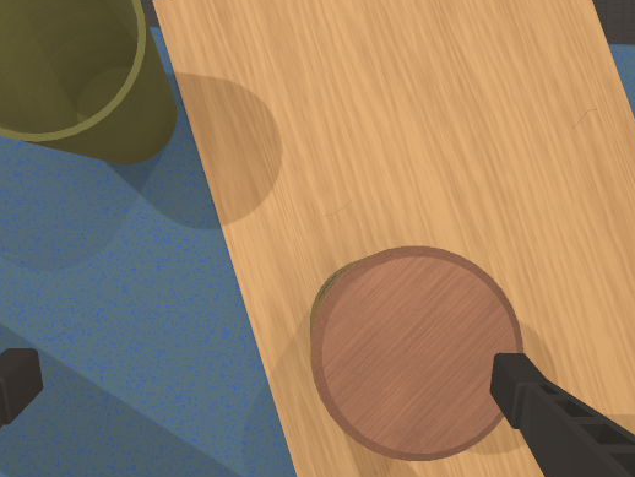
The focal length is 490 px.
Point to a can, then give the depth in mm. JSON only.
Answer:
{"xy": [411, 351], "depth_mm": 167}

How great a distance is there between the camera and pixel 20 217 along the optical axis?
11.05 inches

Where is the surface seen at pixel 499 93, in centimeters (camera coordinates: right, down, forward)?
(10.5, -8.3, 28.8)

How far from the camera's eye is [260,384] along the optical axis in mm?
275

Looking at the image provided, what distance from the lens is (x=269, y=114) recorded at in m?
0.28

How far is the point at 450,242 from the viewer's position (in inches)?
11.06

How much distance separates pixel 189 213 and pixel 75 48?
0.335 ft

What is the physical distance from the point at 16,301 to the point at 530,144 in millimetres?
305

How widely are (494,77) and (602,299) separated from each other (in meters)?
0.14

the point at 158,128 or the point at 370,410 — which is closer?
the point at 370,410

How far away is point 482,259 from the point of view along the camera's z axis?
28.0 centimetres

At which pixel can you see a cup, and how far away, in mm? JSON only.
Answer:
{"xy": [54, 55], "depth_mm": 251}

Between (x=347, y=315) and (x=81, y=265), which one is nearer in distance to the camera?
(x=347, y=315)

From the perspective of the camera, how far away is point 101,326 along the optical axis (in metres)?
0.28

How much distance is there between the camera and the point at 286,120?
28.5 cm

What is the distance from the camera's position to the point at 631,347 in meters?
0.28

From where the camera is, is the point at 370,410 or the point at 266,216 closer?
the point at 370,410

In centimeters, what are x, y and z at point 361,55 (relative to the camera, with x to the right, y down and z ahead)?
(2.5, -10.6, 28.9)

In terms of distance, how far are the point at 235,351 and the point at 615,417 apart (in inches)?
8.46
